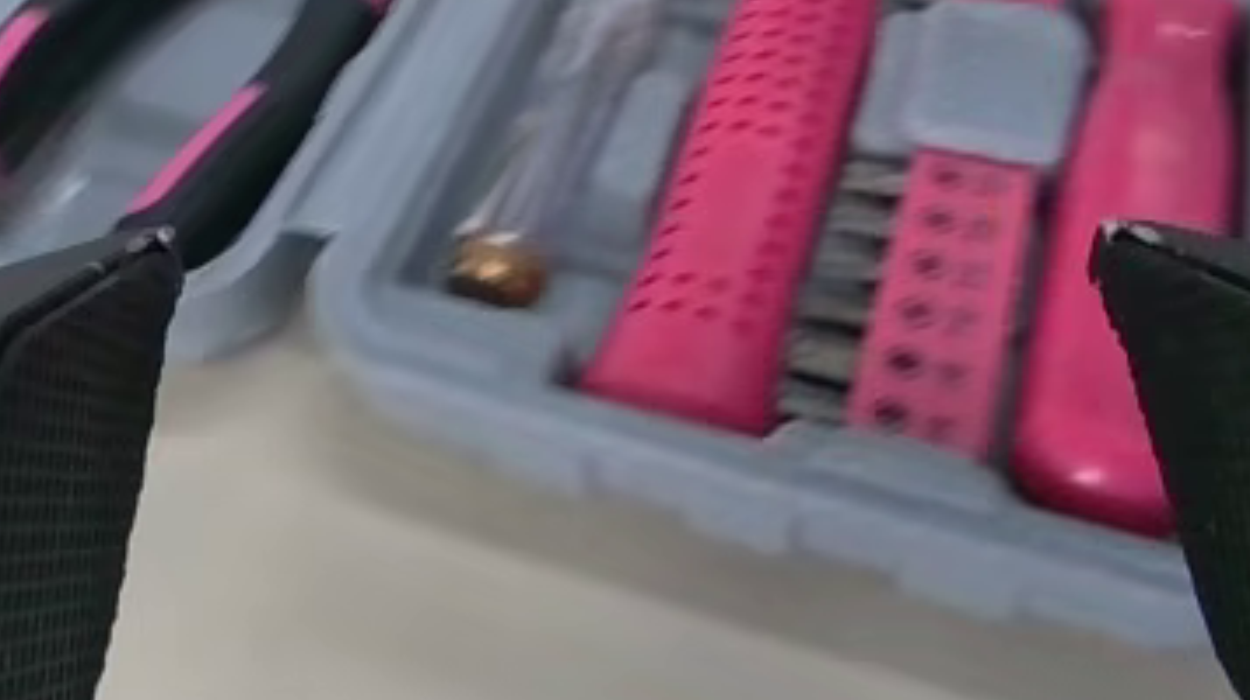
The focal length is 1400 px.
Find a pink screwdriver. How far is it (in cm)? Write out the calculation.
Pixel: (1157, 141)
Edges: (1091, 96), (1232, 124)
Apparent size = sqrt((1232 - 1091)**2 + (124 - 96)**2) = 144 px
Real size ~ 1.8 cm
Distance from the camera = focal length * real size / apparent size = 1400 * 1.8 / 144 = 17.5 cm
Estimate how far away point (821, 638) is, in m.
0.164
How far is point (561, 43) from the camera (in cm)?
20.7
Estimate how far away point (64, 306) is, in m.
0.079
